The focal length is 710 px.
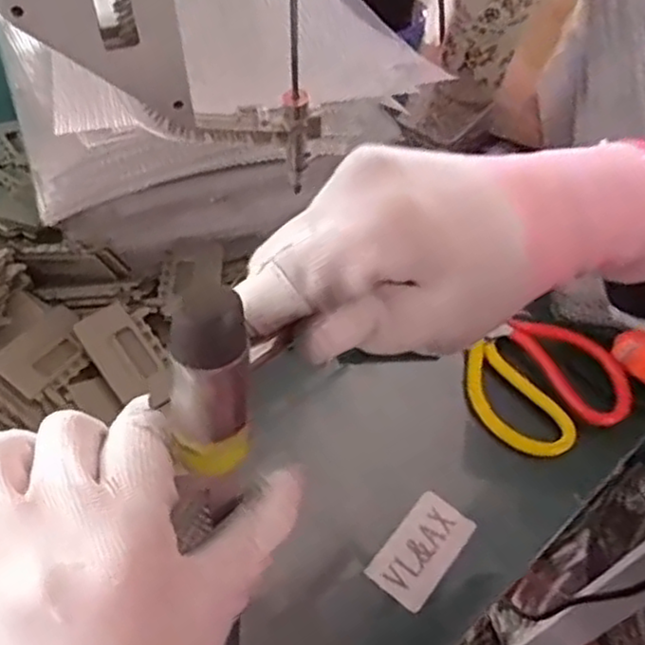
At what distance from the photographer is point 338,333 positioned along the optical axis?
0.23 meters

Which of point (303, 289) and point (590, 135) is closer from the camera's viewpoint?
point (303, 289)

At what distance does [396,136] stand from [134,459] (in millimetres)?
463

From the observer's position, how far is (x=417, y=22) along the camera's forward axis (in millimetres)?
742

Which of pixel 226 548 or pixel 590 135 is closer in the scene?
pixel 226 548

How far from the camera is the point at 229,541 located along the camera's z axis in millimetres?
243

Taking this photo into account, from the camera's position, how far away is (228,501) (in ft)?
0.80

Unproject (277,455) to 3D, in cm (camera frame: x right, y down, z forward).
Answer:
(-5.7, 15.8, 85.2)

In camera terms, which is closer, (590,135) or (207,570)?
(207,570)

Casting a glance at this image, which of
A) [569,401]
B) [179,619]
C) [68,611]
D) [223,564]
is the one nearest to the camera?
[68,611]

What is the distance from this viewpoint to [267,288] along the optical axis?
0.22 meters

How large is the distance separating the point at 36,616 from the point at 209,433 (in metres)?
0.07

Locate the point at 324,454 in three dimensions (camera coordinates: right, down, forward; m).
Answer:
(-0.001, 0.157, 0.861)

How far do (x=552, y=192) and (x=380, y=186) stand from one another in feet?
0.21

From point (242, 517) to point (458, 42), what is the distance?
0.65m

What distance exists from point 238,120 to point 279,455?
0.59 meters

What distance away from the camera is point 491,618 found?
1.09 m

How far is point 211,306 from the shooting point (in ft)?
0.66

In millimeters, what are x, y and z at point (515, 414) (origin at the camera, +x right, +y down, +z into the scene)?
(146, 72, 589)

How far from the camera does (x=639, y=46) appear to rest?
549 mm

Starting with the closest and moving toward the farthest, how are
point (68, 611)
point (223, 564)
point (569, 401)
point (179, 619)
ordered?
point (68, 611)
point (179, 619)
point (223, 564)
point (569, 401)

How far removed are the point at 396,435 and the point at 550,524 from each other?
0.611ft

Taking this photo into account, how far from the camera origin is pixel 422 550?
498 millimetres
